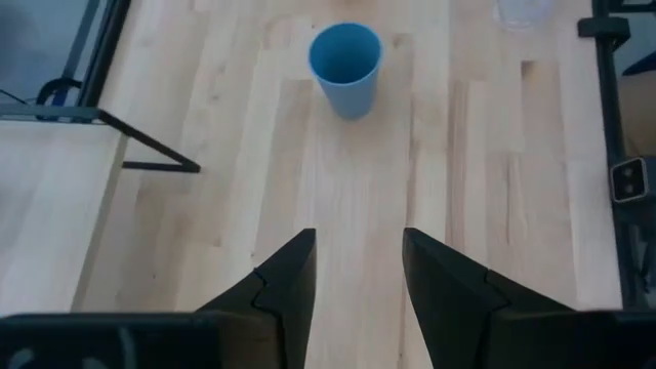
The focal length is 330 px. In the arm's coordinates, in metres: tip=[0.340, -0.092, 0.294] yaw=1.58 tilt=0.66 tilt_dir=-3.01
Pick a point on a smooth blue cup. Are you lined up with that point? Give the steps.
Smooth blue cup: at (346, 46)
Where the gripper would land if lowered straight down: (365, 280)
Offset right in the picture ≈ -0.011 m
Offset up in the picture ≈ 0.267 m
Picture right, in the arm's axes = (cos(yaw), sin(yaw)) = (cos(1.58), sin(1.58)) = (-0.009, 1.000)
Picture up, in the arm's axes = (-sin(yaw), cos(yaw)) = (-1.000, -0.009)
Move = offset right * picture right + offset up * picture up = -0.011 * (-0.009, 1.000) + 0.267 * (-1.000, -0.009) = (-0.267, -0.013) m
New position = tip + move = (0.340, -0.092) + (-0.267, -0.013) = (0.073, -0.105) m
Distance to move = sqrt((-0.267)^2 + (-0.013)^2) = 0.267 m
Lined up (within 0.02 m)? 0.267 >= 0.02, so no
